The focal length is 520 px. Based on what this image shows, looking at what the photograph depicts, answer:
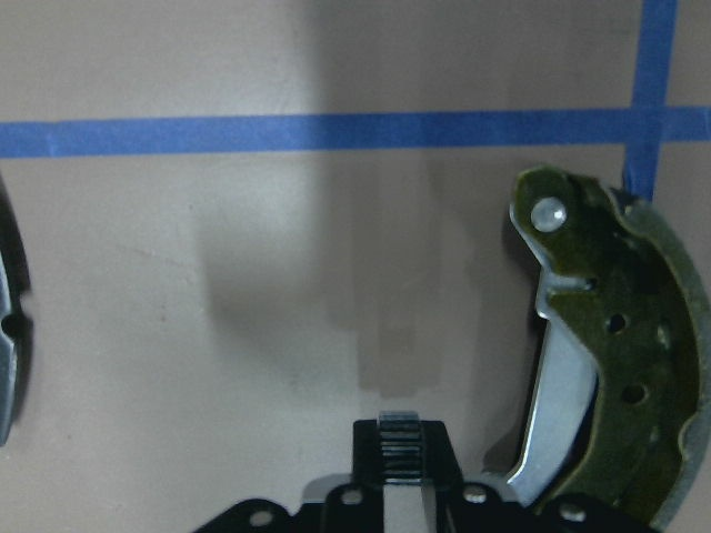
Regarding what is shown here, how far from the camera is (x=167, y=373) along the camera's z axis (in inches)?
7.18

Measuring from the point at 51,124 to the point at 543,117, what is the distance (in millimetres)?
146

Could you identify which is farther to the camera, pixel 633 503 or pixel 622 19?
pixel 633 503

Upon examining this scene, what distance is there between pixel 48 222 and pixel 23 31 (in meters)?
0.055

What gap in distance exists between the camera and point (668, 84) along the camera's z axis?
15.4 cm

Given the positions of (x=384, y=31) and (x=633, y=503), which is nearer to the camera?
(x=384, y=31)

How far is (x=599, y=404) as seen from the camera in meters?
0.162

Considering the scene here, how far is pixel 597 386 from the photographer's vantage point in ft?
0.536

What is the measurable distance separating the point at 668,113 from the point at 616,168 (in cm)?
2.1

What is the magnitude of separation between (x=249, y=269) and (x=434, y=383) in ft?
0.252

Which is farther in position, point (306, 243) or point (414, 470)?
point (306, 243)

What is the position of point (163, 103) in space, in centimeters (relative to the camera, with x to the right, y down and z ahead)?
(-5.9, -4.8, 15.2)

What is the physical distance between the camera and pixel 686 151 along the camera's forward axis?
0.161 m

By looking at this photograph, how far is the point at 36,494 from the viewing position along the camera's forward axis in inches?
7.77

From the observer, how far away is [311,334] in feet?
0.586

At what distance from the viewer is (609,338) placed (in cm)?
15.5

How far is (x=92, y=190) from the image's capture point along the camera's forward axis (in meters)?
0.160

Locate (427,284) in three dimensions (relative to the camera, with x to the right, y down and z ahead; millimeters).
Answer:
(21, 6, 173)

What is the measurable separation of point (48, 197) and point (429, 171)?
0.388 feet

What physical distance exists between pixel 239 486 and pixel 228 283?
0.084 metres

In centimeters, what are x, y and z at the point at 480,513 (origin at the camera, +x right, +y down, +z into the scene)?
(2.5, 5.2, 11.0)
